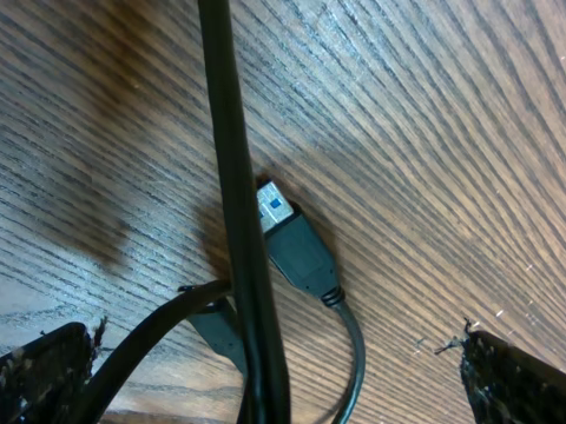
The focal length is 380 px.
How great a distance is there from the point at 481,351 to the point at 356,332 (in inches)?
2.34

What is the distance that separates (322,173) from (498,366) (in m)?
0.065

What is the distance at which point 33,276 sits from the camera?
0.107 meters

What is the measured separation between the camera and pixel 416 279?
140 millimetres

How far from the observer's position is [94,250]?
108 millimetres

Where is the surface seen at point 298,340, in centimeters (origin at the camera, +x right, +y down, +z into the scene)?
(0.6, 4.7, 14.0)

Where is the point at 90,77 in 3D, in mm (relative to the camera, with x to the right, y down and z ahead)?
(-45, -32, 89)

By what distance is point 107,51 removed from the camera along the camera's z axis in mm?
87

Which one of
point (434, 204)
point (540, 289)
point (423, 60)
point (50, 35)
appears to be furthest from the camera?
point (540, 289)

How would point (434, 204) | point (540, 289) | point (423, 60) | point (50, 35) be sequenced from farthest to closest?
point (540, 289) > point (434, 204) > point (423, 60) > point (50, 35)

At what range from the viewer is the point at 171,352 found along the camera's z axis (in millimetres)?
130

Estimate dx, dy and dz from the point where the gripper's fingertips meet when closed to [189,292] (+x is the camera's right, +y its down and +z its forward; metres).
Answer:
(-0.027, -0.009, 0.021)

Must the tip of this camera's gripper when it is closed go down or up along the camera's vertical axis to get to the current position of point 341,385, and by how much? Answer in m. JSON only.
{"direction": "down", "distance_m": 0.037}

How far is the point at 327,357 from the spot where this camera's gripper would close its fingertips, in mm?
60

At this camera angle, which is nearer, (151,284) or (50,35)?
(50,35)

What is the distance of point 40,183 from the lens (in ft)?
0.319

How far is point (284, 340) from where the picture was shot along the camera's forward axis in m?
0.139

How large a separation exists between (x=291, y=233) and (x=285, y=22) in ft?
0.187

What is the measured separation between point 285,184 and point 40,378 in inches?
2.91

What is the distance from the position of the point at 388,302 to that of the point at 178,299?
0.076 meters

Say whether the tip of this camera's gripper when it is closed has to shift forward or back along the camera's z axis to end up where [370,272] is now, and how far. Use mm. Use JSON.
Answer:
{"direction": "forward", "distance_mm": 38}

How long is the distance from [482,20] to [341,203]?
63 mm

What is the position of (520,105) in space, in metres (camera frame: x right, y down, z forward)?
(0.074, -0.033, 0.118)

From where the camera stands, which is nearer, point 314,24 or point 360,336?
point 314,24

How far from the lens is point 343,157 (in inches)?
4.43

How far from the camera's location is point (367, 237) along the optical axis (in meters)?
0.127

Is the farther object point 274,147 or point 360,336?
point 360,336
